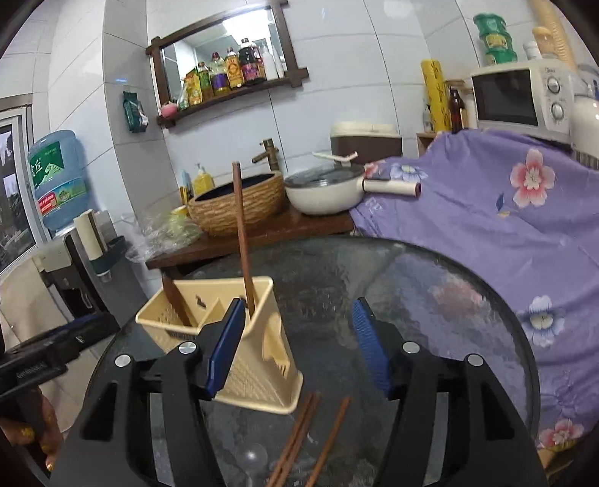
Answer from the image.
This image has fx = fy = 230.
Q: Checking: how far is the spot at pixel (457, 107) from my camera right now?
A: 641 mm
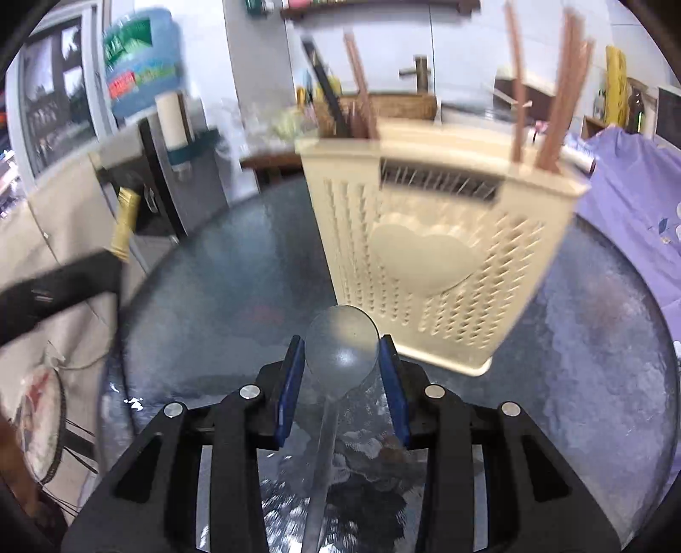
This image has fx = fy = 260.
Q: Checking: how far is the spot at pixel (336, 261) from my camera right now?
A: 165 mm
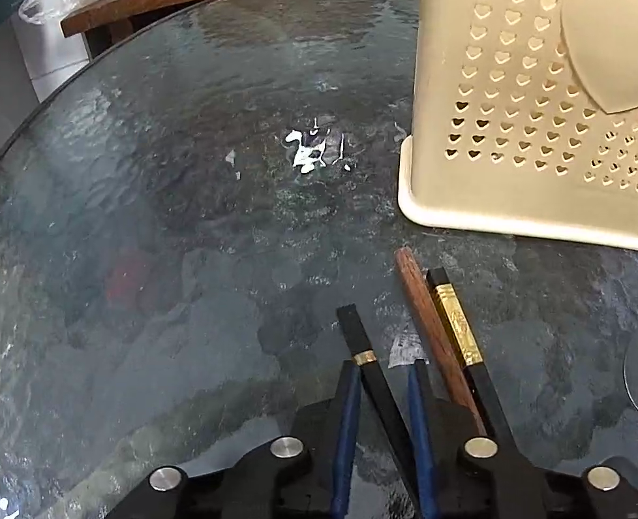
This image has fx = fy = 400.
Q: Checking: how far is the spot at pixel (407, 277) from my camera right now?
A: 147 mm
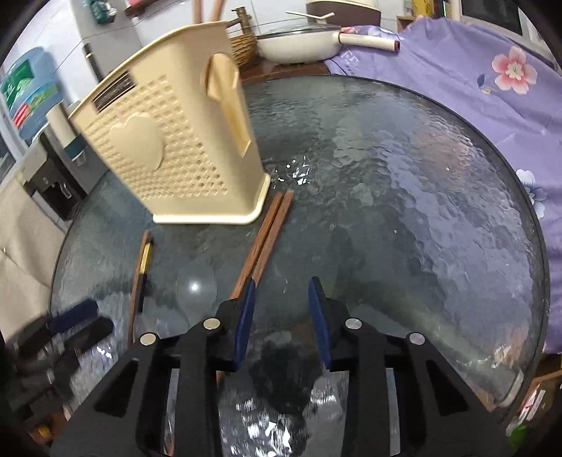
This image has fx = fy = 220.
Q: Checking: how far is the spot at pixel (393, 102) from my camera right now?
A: 285 mm
